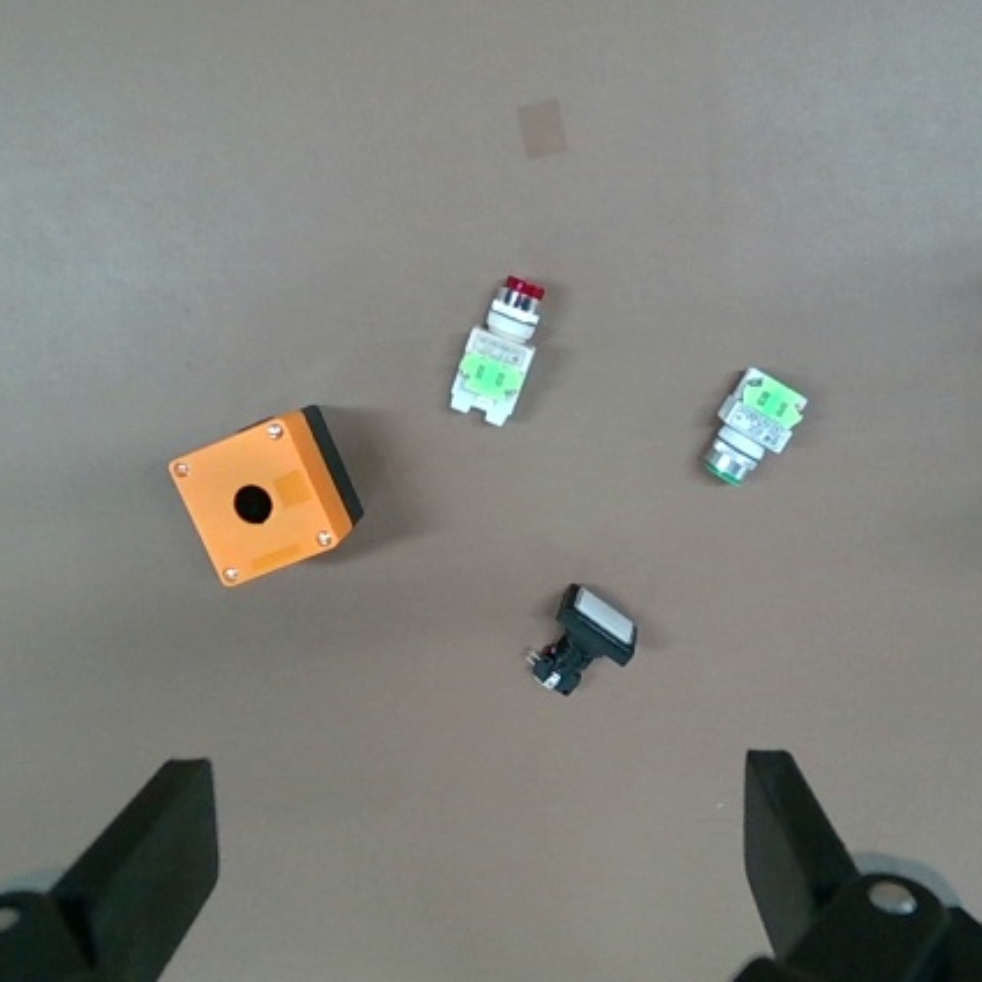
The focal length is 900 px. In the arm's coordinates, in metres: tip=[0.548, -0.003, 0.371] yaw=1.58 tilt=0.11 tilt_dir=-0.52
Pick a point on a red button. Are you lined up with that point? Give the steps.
Red button: at (501, 355)
Going straight down, the gripper lands at: (558, 427)
Gap right in the picture ≈ -0.031 m
Gap up in the picture ≈ 0.045 m
Picture right, in the arm's axes = (cos(yaw), sin(yaw)) = (cos(1.58), sin(1.58)) = (-0.009, 1.000)
Picture up, in the arm's axes = (-sin(yaw), cos(yaw)) = (-1.000, -0.009)
Move = gap right × picture right + gap up × picture up = -0.031 × (-0.009, 1.000) + 0.045 × (-1.000, -0.009) = (-0.045, -0.031) m
Target = tip + move = (0.548, -0.003) + (-0.045, -0.031) = (0.503, -0.034) m
Distance to move = √((-0.045)² + (-0.031)²) = 0.055 m
Lined up (within 0.02 m)? 0.055 ≥ 0.02, so no
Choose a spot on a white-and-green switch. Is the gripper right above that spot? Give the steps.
White-and-green switch: at (749, 424)
Going straight down, the gripper lands at: (558, 427)
Gap right in the picture ≈ 0.108 m
Gap up in the picture ≈ 0.004 m
Picture right, in the arm's axes = (cos(yaw), sin(yaw)) = (cos(1.58), sin(1.58)) = (-0.009, 1.000)
Picture up, in the arm's axes = (-sin(yaw), cos(yaw)) = (-1.000, -0.009)
Move = gap right × picture right + gap up × picture up = 0.108 × (-0.009, 1.000) + 0.004 × (-1.000, -0.009) = (-0.005, 0.108) m
Target = tip + move = (0.548, -0.003) + (-0.005, 0.108) = (0.543, 0.105) m
Distance to move = √((-0.005)² + 0.108²) = 0.108 m
Lined up (within 0.02 m)? 0.108 ≥ 0.02, so no
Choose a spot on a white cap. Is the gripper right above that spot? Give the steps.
White cap: at (587, 638)
Going straight down, the gripper lands at: (558, 427)
Gap right in the picture ≈ 0.016 m
Gap up in the picture ≈ -0.120 m
Picture right, in the arm's axes = (cos(yaw), sin(yaw)) = (cos(1.58), sin(1.58)) = (-0.009, 1.000)
Picture up, in the arm's axes = (-sin(yaw), cos(yaw)) = (-1.000, -0.009)
Move = gap right × picture right + gap up × picture up = 0.016 × (-0.009, 1.000) + (-0.120) × (-1.000, -0.009) = (0.120, 0.017) m
Target = tip + move = (0.548, -0.003) + (0.120, 0.017) = (0.668, 0.014) m
Distance to move = √(0.120² + 0.017²) = 0.121 m
Lined up (within 0.02 m)? 0.121 ≥ 0.02, so no
